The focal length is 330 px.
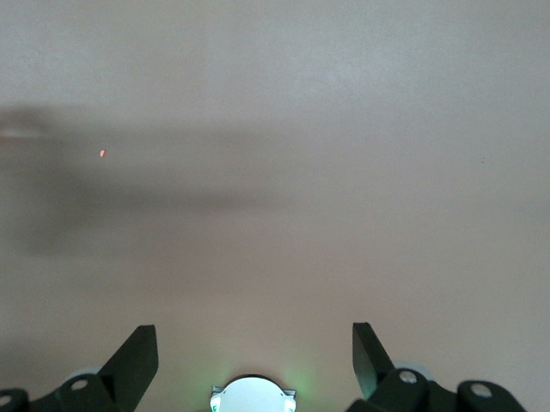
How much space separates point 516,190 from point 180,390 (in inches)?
31.55

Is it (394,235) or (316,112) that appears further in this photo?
(394,235)

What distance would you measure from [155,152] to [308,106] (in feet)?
0.88

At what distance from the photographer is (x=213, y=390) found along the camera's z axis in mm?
747

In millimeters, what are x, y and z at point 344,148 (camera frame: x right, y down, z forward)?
(113, -100, 563)

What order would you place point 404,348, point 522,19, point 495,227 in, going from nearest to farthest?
point 522,19
point 495,227
point 404,348

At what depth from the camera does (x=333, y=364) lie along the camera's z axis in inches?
28.27

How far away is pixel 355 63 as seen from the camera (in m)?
0.52

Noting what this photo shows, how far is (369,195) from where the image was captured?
1.935 ft

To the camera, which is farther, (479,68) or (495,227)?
(495,227)

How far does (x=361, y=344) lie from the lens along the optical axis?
5.24 inches

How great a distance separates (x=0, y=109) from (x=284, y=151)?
47.8 centimetres

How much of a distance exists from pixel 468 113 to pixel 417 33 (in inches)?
6.10

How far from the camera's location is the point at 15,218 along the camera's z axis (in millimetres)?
612

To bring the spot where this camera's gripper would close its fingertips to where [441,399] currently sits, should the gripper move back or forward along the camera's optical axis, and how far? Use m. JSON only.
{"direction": "back", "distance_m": 0.063}

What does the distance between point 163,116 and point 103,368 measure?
499 millimetres

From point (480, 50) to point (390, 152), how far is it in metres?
0.20

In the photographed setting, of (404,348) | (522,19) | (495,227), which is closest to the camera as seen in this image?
(522,19)

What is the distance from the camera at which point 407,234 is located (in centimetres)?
61.4

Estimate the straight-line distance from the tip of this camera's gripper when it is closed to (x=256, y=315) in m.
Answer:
0.54

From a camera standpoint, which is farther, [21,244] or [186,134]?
[21,244]

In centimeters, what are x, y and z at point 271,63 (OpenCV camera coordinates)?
(-0.8, -22.6, 52.1)

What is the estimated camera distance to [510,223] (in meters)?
0.60

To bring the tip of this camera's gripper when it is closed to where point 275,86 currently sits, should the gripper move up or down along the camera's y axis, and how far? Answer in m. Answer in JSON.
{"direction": "up", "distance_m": 0.254}

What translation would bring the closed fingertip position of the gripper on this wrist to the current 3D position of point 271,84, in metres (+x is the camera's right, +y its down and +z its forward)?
(0.001, -0.256, 0.367)

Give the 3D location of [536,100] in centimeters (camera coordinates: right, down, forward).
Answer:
(42.1, -17.3, 53.4)

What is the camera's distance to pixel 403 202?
59.4 cm
